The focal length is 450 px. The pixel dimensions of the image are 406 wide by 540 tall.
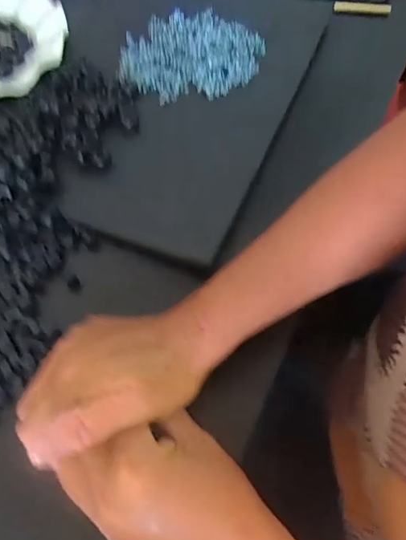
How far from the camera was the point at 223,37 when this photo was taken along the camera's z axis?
0.468 metres

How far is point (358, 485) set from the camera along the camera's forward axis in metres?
0.332

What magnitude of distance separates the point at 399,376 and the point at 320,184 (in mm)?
132

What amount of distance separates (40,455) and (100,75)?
34.5 centimetres

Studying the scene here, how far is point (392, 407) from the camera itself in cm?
29.3

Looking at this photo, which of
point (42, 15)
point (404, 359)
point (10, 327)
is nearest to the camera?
point (404, 359)

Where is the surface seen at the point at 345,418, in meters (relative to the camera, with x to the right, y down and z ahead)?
(0.114, 0.120, 0.375)

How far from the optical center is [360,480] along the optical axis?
1.076ft

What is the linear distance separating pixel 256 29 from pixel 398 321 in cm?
34.2

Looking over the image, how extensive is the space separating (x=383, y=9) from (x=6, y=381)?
1.731 ft

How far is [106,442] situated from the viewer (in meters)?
0.242

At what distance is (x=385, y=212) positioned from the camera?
277 millimetres

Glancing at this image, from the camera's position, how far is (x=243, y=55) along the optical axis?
454 millimetres

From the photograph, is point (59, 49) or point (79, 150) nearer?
point (79, 150)

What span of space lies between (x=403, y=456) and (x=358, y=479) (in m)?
0.079

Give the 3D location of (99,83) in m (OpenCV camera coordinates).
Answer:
(-0.098, -0.176, 0.419)

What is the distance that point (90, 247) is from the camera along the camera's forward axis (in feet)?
1.221

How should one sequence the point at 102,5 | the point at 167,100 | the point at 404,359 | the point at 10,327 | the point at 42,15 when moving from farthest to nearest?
1. the point at 102,5
2. the point at 42,15
3. the point at 167,100
4. the point at 10,327
5. the point at 404,359

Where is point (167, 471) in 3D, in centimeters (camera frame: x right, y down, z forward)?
(-1.9, 10.5, 23.5)

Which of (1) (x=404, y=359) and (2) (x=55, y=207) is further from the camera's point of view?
(2) (x=55, y=207)

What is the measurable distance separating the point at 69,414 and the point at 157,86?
1.075ft

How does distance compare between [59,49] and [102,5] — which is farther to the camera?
[102,5]

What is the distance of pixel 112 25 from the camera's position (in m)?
0.600
